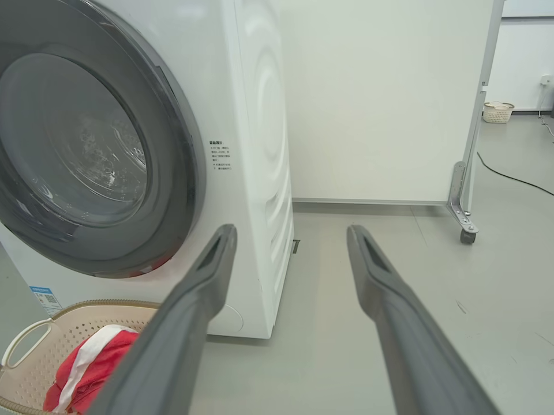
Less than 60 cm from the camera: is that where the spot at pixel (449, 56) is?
No.
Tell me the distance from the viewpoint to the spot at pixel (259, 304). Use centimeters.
54 cm.
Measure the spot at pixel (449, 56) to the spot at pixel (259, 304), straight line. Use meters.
0.84 m.
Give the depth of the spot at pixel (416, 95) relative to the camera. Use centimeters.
85 cm.
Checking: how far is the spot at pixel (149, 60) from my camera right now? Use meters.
0.36 m.
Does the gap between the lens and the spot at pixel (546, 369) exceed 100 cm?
No.
